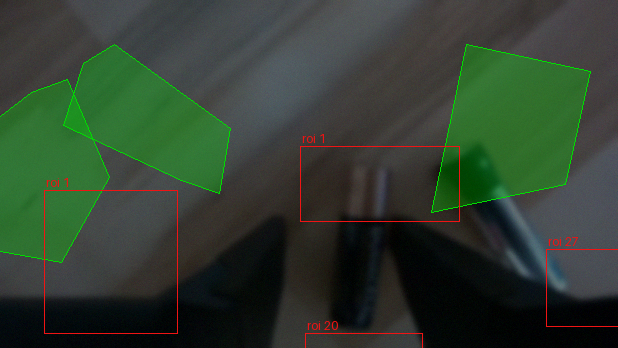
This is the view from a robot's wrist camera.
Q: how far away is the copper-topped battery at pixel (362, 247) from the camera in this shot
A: 3.8 inches.
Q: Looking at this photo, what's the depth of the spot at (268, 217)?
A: 4.1 inches.
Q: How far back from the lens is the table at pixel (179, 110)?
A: 4.0 inches.
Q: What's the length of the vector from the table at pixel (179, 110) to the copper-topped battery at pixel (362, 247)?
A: 2.7 inches.
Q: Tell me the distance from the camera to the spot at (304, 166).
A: 4.0 inches.
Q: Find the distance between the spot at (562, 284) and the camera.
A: 3.8 inches.
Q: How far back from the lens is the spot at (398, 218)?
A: 4.0 inches.
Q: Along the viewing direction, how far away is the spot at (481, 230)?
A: 4.0 inches.
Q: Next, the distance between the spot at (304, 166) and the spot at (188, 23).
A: 2.1 inches.
